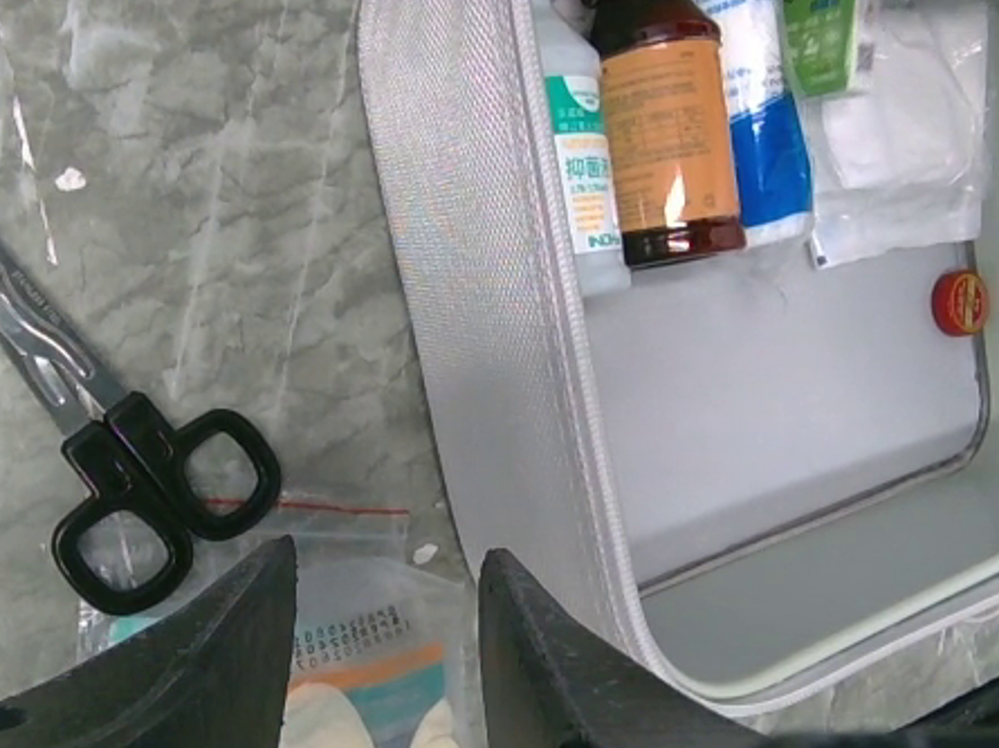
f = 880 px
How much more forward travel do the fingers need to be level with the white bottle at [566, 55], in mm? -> 138 millimeters
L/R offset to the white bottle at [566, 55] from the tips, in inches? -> 1.6 inches right
